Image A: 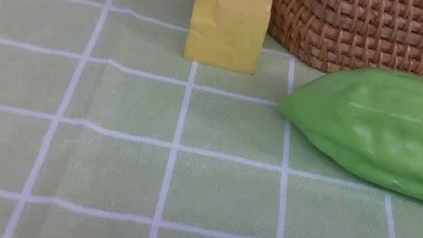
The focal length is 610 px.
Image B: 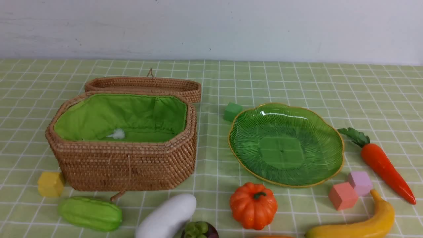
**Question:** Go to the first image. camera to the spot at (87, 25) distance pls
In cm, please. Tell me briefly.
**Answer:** 29.4 centimetres from the camera.

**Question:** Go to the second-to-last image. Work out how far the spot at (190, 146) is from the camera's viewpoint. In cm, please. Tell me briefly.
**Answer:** Estimated at 25.5 centimetres.

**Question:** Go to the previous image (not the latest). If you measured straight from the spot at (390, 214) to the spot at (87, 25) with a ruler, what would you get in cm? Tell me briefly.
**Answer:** roughly 16.3 centimetres

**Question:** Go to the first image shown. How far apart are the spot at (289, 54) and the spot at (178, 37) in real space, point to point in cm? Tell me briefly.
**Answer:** roughly 5.7 centimetres

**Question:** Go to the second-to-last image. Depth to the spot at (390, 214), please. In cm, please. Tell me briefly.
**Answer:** Depth: 25.1 centimetres.

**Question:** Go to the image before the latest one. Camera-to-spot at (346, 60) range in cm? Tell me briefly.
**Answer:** About 30.0 centimetres.

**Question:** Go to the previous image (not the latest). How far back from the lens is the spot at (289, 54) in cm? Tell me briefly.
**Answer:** Around 31.1 centimetres.

